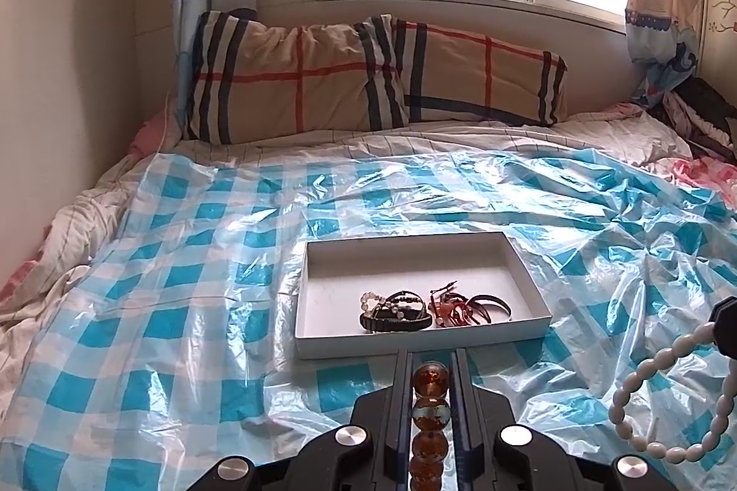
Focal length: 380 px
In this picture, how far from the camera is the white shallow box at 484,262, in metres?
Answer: 0.564 m
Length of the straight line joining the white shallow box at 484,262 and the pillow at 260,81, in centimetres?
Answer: 80.3 cm
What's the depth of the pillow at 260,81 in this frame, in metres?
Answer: 0.890 m
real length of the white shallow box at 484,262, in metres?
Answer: 0.307 m
